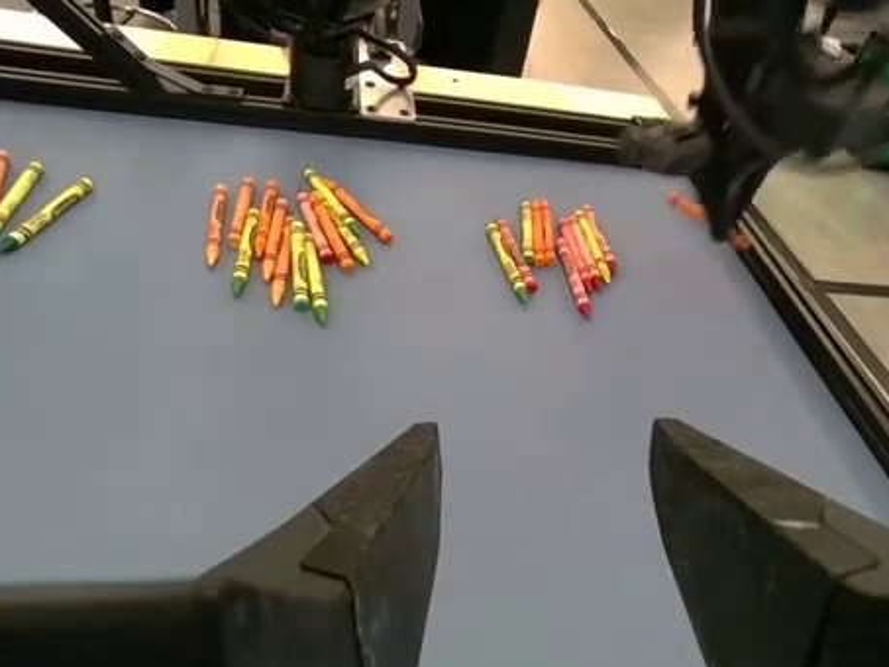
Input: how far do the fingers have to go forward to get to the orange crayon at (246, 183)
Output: roughly 40.2 cm
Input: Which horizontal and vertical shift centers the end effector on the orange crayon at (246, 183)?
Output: left: 19.0 cm and up: 0.3 cm
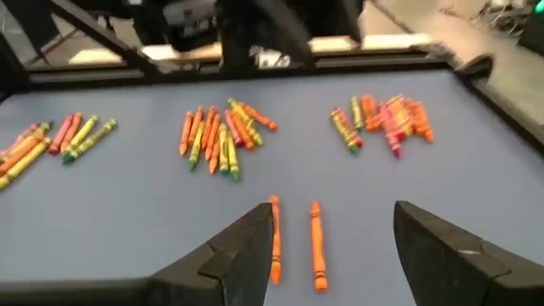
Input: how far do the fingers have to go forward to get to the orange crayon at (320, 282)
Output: roughly 9.5 cm
